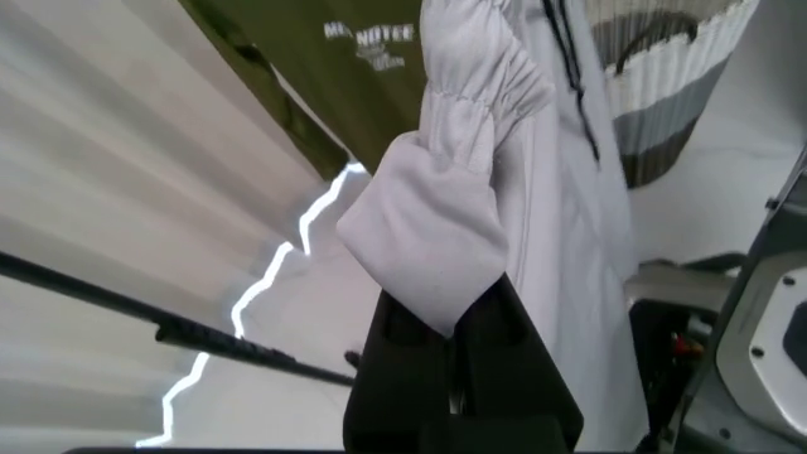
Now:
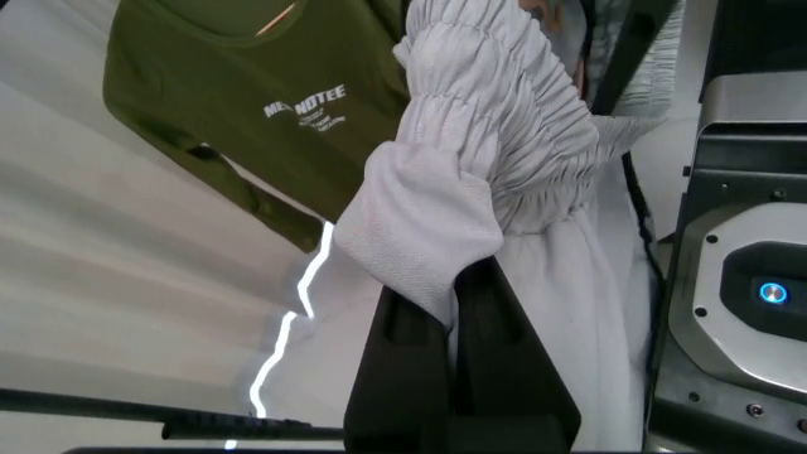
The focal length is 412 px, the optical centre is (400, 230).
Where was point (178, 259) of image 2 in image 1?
[190, 164]
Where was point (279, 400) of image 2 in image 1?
[259, 325]
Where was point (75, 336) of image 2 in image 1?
[74, 216]
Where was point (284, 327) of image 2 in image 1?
[278, 256]
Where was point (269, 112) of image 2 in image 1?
[328, 32]
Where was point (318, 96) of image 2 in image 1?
[383, 29]
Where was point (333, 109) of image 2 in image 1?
[394, 49]
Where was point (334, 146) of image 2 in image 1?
[385, 89]
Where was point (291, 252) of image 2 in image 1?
[305, 182]
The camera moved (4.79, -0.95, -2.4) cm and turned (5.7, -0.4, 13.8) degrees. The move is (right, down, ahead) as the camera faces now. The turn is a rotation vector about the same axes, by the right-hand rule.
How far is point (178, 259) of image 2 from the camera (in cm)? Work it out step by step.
Same point in image 1: (190, 164)
Lens distortion: small
With the camera's turn undone = (190, 164) rotated by (-5.7, 0.4, -13.8) degrees = (190, 256)
Disparity in x = 190 − 178 = 12 px
Pixels from centre = 190 − 400 = -210 px
Depth = (focal length × move right − pixels from centre × move ahead) ÷ disparity = (412 × 4.79 − (-210) × (-2.4)) ÷ 12 = (1973.48 − 504) ÷ 12 = 1469.48 ÷ 12 = 122.5 cm
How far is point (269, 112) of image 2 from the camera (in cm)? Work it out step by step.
Same point in image 1: (328, 32)
Lens distortion: small
With the camera's turn undone = (328, 32) rotated by (-5.7, 0.4, -13.8) degrees = (295, 101)
Disparity in x = 295 − 269 = 26 px
Pixels from centre = 295 − 400 = -105 px
Depth = (focal length × move right − pixels from centre × move ahead) ÷ disparity = (412 × 4.79 − (-105) × (-2.4)) ÷ 26 = (1973.48 − 252) ÷ 26 = 1721.48 ÷ 26 = 66.2 cm
